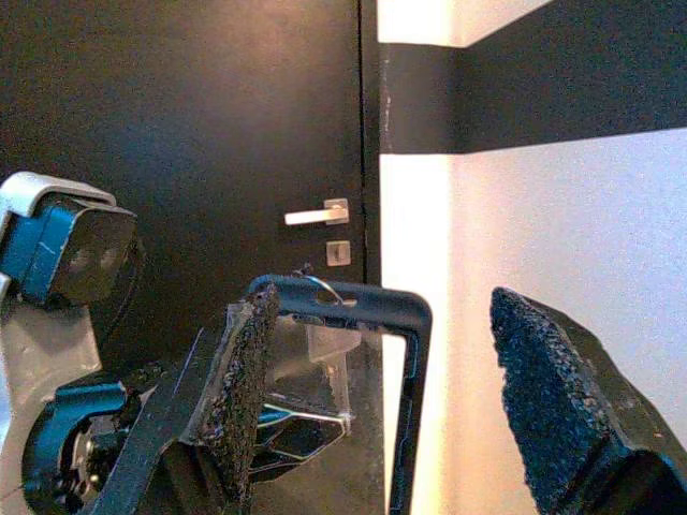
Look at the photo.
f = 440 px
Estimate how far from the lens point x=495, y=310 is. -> 11 centimetres
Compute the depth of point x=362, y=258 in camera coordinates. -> 93 centimetres
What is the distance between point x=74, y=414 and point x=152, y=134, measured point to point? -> 75 centimetres
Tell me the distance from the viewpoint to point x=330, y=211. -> 89 centimetres
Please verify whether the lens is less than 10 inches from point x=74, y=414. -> Yes
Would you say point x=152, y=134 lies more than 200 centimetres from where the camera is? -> No
